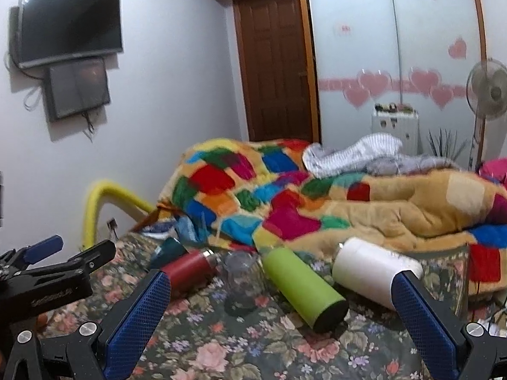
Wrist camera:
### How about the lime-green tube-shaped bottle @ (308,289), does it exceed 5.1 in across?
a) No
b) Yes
a

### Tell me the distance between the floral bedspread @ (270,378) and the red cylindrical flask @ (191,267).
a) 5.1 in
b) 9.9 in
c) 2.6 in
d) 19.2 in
b

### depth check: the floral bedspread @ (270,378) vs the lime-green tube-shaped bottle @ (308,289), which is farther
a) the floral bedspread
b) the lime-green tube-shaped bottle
b

